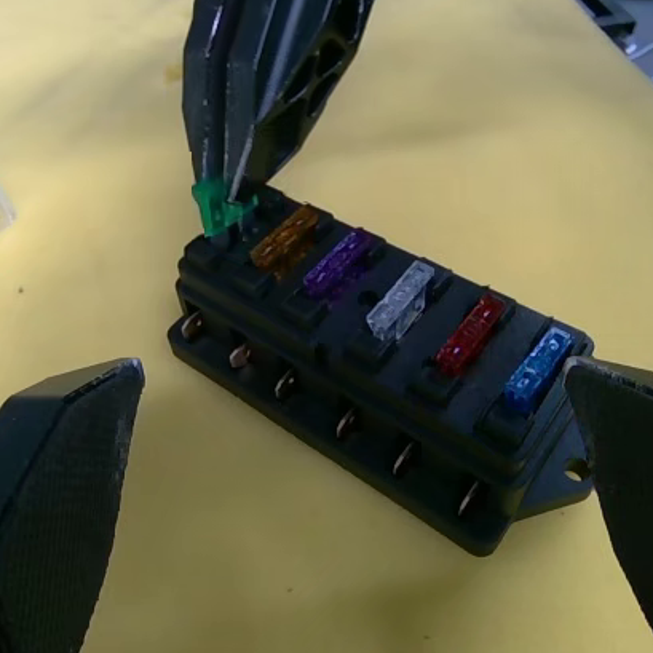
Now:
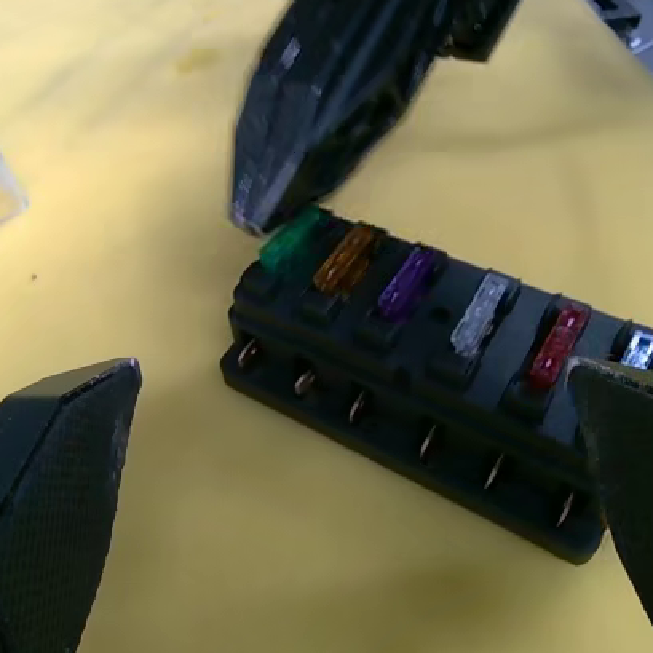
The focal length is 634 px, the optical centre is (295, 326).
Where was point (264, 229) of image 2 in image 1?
moved
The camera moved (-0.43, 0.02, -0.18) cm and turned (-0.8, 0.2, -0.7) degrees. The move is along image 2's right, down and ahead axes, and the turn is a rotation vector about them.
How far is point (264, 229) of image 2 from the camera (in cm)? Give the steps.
In image 1: it moved, so can't triangulate
Depth ≈ 13.0 cm
